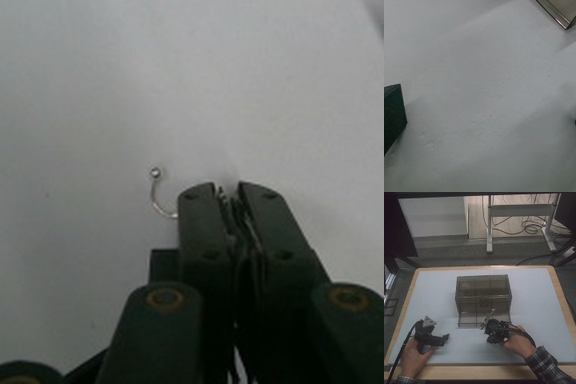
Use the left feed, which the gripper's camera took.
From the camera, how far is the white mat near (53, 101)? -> 11.6 centimeters or so.
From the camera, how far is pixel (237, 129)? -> 11.3 centimeters or so.
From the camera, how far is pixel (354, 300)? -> 6.7 centimeters or so.
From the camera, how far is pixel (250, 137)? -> 11.3 centimeters or so.
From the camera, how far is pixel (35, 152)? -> 11.5 centimeters or so.
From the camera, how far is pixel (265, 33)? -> 11.4 centimeters or so.
